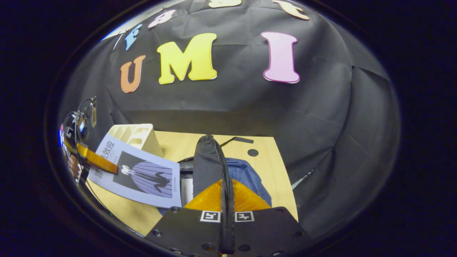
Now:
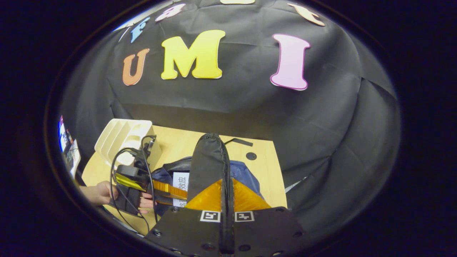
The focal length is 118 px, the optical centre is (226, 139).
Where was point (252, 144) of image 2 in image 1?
[252, 141]
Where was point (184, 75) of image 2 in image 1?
[181, 78]
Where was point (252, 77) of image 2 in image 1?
[246, 75]
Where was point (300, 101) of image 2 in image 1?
[295, 94]
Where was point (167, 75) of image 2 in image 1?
[165, 79]
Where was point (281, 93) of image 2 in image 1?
[275, 88]
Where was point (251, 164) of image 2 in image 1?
[253, 160]
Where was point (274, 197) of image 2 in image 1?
[280, 193]
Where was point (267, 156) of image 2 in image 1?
[269, 152]
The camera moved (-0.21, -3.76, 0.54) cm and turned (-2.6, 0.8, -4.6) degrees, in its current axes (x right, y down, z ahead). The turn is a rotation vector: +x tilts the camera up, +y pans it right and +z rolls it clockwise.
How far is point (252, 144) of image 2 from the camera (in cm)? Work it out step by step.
In image 1: (252, 141)
Lens distortion: small
Without the rotation = (252, 141) rotated by (2.6, -0.8, 4.6) degrees = (250, 138)
Parallax in y = 138 - 144 = -6 px, too small to triangulate
Depth ~ 64.8 cm
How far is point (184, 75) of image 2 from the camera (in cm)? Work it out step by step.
In image 1: (181, 78)
Lens distortion: too large to triangulate
Depth ~ 48.3 cm
